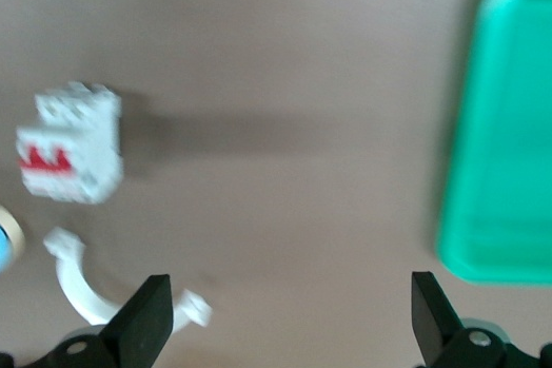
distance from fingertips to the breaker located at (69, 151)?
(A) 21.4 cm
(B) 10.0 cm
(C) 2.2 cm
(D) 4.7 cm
A

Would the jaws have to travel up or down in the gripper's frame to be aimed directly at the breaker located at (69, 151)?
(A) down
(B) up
B

